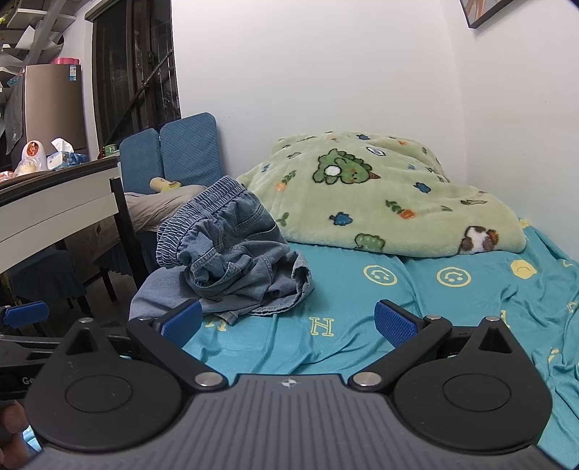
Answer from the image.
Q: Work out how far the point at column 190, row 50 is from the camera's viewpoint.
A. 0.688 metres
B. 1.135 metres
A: B
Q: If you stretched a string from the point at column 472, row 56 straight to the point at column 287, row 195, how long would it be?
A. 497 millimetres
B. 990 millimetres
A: B
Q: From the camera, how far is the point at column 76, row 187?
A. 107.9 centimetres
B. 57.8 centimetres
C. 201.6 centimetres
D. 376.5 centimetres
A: B
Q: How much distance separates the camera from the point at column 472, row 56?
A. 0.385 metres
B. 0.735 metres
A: B
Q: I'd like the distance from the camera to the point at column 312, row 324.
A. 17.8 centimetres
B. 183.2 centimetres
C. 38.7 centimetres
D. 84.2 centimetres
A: C
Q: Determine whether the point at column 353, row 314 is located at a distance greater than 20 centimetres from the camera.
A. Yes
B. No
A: A
